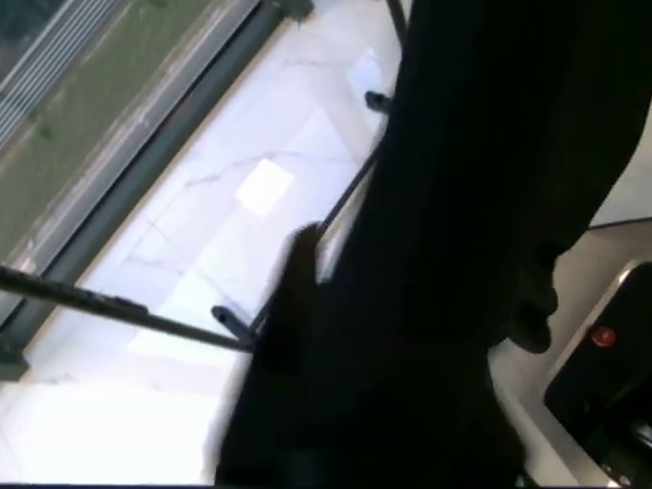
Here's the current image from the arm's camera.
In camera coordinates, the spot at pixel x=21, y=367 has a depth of 130 centimetres.
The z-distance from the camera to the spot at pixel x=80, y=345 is 128 centimetres.
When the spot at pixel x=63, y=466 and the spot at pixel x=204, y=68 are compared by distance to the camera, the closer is the spot at pixel x=63, y=466.
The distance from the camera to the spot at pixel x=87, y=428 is 119 centimetres.
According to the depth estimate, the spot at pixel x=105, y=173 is 136 centimetres from the camera.
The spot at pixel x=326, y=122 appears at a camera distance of 128 centimetres.
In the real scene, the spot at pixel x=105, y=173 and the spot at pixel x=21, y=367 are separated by 65 centimetres, point to point.
